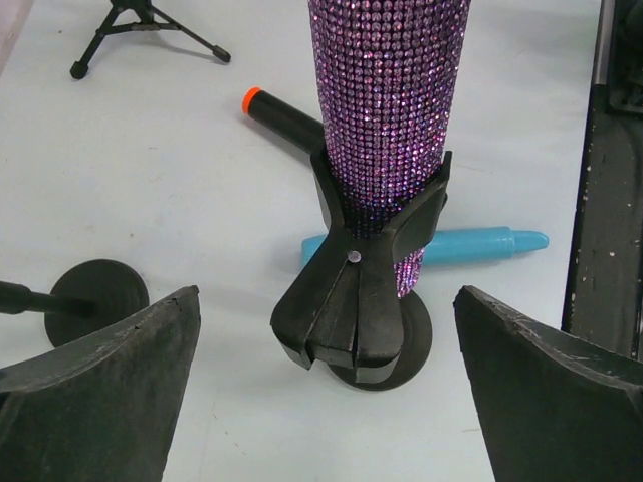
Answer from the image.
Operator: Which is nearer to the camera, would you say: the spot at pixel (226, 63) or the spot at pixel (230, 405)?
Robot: the spot at pixel (230, 405)
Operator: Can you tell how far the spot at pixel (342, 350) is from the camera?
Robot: approx. 12.7cm
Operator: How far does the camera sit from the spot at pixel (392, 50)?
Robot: approx. 10.0cm
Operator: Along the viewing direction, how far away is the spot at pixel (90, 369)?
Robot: approx. 8.2cm
